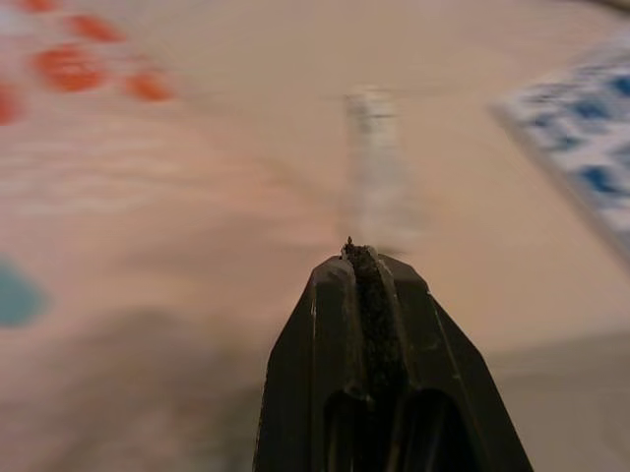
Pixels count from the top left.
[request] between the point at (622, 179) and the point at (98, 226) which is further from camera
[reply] the point at (622, 179)
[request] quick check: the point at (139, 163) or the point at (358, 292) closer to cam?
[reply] the point at (358, 292)
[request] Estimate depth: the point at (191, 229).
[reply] 8.1 inches
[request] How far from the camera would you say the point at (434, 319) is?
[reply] 2.8 inches
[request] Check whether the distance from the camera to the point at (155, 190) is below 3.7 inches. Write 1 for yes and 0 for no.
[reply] 0
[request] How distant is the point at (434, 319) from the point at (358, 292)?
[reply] 0.6 inches
